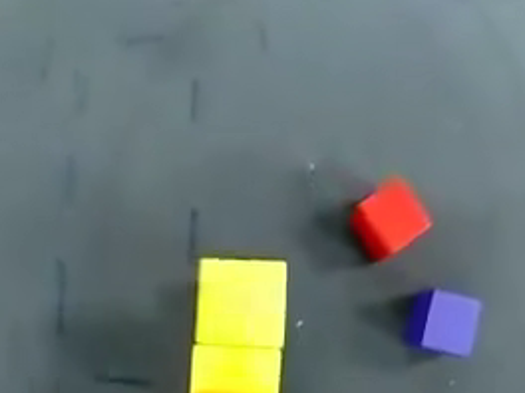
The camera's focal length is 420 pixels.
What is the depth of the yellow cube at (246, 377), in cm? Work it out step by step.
Actual size: about 3.1 cm
Opposite edges: (191, 376), (278, 379)
Apparent size = sqrt((278 - 191)^2 + (379 - 376)^2) = 87 px
Depth = focal length * actual size / apparent size = 420 * 3.1 / 87 = 15.0 cm
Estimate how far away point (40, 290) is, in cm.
25.4
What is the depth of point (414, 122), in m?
0.24
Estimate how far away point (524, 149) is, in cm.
22.5
